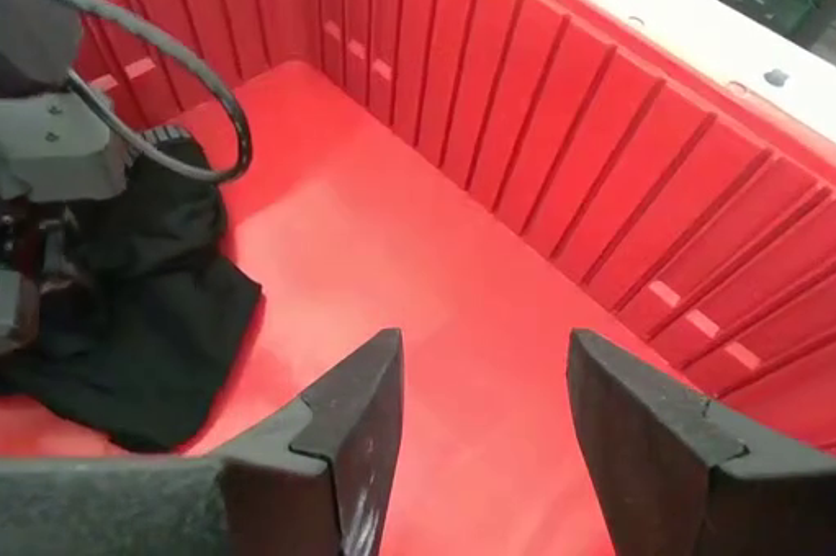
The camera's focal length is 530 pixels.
1. Could you estimate how far the black garment @ (138, 321) is from the camera, in m?
0.343 m.
2. need to line the fingers up with the black garment @ (138, 321), which way, left or right?
Left.
